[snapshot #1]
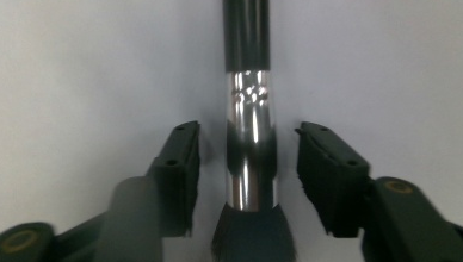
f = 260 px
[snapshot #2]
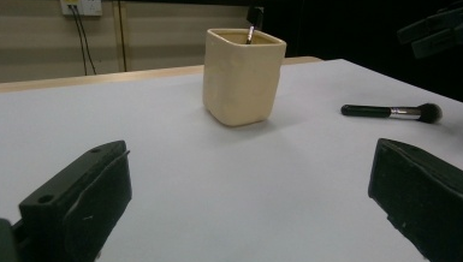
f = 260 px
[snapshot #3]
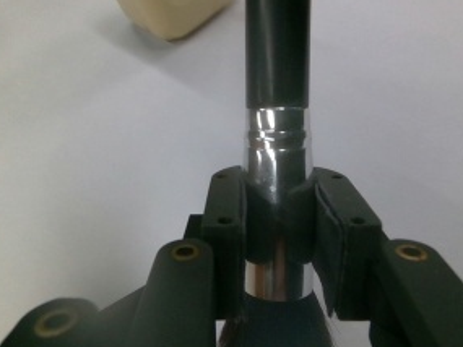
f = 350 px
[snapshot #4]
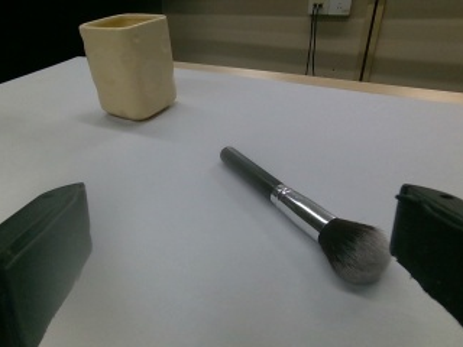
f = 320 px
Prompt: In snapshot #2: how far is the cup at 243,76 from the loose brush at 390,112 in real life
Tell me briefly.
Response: Roughly 269 mm.

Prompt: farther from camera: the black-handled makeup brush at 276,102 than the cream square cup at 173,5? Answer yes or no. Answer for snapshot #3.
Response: No.

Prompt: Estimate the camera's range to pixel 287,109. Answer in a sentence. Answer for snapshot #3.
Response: It's roughly 73 mm from the lens.

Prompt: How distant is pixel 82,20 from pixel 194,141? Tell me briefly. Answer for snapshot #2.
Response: roughly 1272 mm

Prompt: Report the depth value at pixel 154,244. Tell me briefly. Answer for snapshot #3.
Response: Looks like 198 mm.

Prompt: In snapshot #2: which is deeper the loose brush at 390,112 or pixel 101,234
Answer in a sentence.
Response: The loose brush at 390,112 is further away.

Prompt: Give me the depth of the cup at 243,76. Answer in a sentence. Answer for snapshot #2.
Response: The camera is 303 mm from the cup at 243,76.

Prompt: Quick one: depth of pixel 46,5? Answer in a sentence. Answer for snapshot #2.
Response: It's 1129 mm away.

